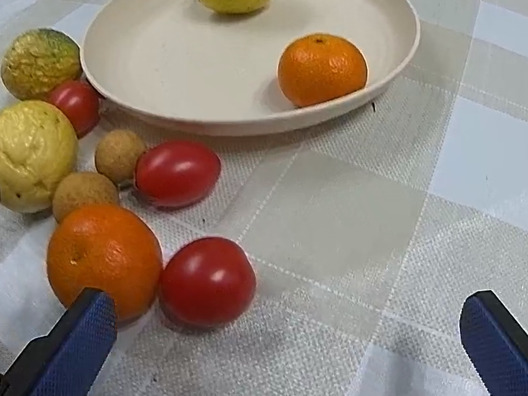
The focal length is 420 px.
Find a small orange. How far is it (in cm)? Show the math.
Pixel: (322, 69)
Endpoints: (278, 80), (362, 54)
Size in the image = √((362 − 278)² + (80 − 54)²) = 88 px
Real size ≈ 4.4 cm
Distance = focal length × real size / size in the image = 420 × 4.4 / 88 = 21.0 cm
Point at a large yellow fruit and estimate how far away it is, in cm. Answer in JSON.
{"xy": [28, 155], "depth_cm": 15.3}
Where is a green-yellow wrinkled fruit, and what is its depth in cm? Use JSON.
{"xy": [40, 62], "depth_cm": 20.3}
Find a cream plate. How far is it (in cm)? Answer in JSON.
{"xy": [160, 70], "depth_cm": 24.5}
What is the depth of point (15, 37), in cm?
29.6
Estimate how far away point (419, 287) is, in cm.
16.0
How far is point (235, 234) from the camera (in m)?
0.177
